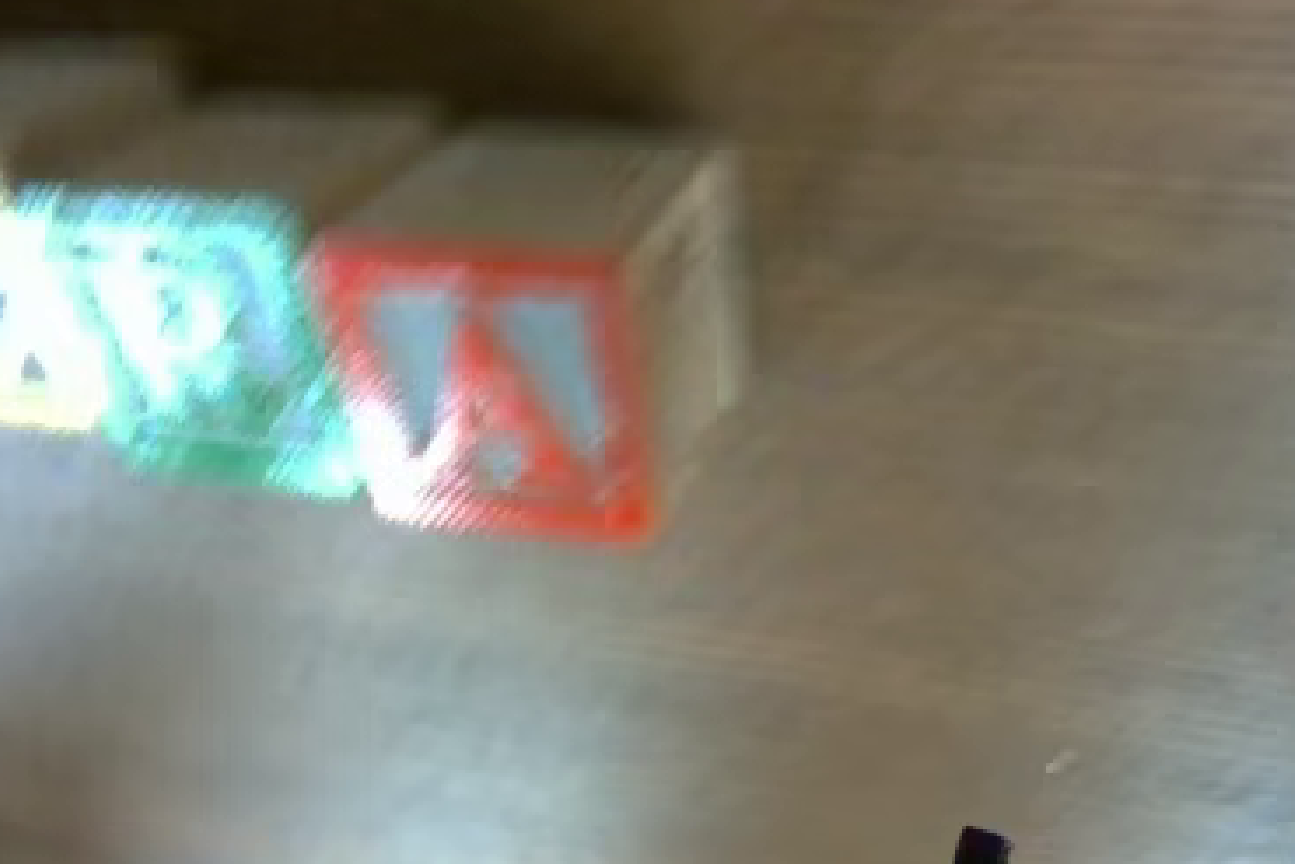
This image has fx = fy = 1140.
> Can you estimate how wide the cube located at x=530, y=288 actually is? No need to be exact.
approximately 45 mm
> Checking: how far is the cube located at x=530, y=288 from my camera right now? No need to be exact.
approximately 99 mm
